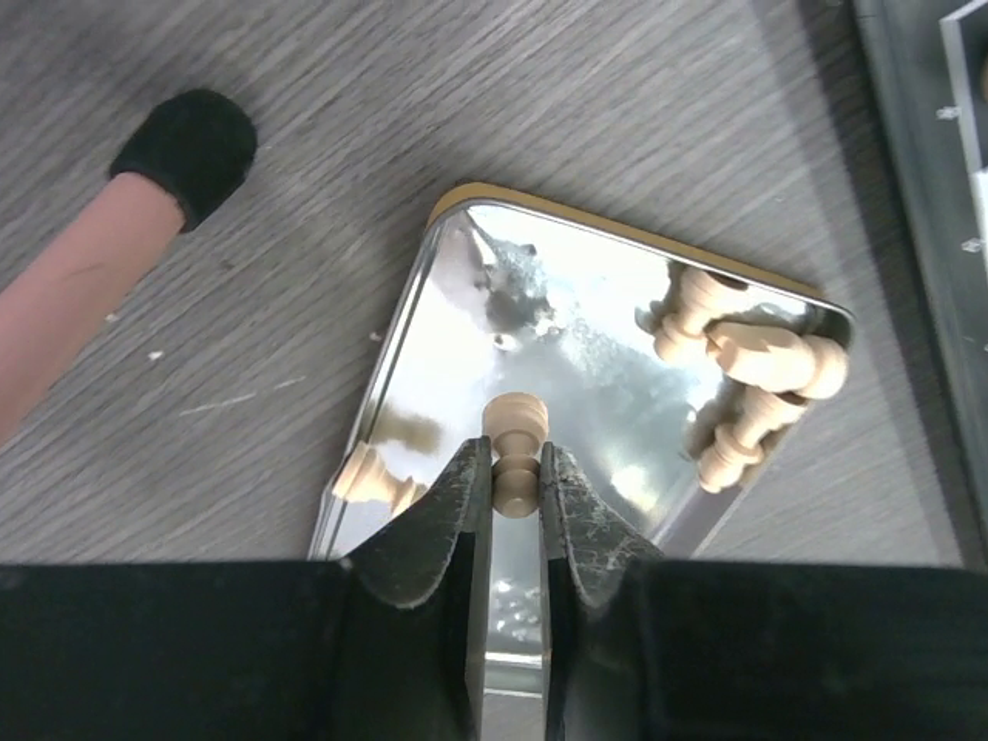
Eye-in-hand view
what is distance of the toppled pawn located at 780,362 to the camera
Measure in centimetres. A rough figure will do.
17 cm

Estimate how far the shiny tray located at 539,284 lies from the dozen pale beige wooden chessmen located at 516,417 in the physical scene. Measure in centimetres. A rough figure will do.
4 cm

Across, is the toppled pawn located at 780,362 bigger than 3 cm?
nope

